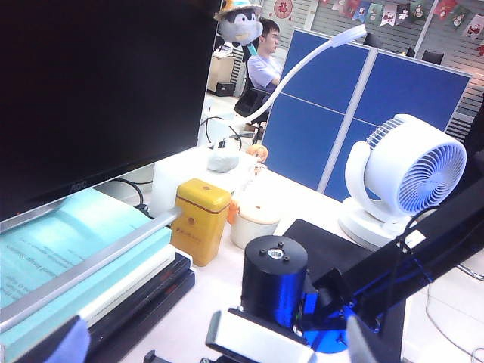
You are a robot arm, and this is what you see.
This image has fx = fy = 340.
- In 3D, how far are the fingertips from the monitor at x=104, y=77?
- approx 35.8 centimetres
